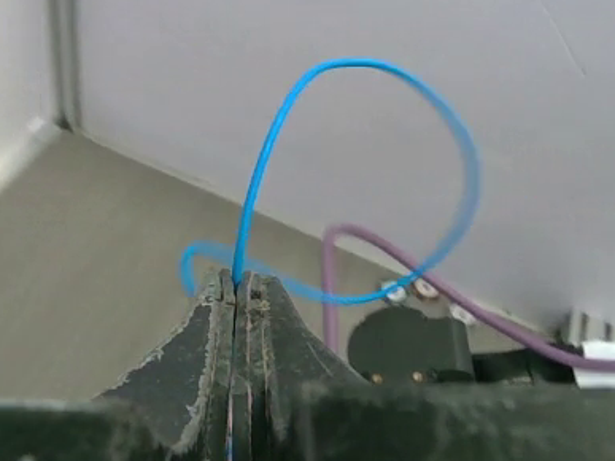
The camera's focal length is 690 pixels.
camera to pixel (574, 191) distance pls
No need to be exact. Spell it out.
=> Seventy-seven centimetres.
How far from the camera would you say pixel (189, 78) is? No need to be exact. Spell it out.
=> Eighty-five centimetres.
I need to know which is nearer the camera, pixel (313, 377) or pixel (278, 320).
=> Pixel (313, 377).
How far is pixel (313, 377) from pixel (474, 191)? No need to be exact. Spell it out.
=> Seventy-six centimetres.
Where along the depth axis is pixel (474, 191), counting from the camera? No need to be exact. Spell it out.
=> Eighty-two centimetres.
Could you figure out which of pixel (150, 291) and pixel (359, 422) is farther away?
=> Pixel (150, 291).
Please estimate how far pixel (189, 78) lies from pixel (150, 291). No need to be exact. Spell it out.
=> Twenty-seven centimetres.
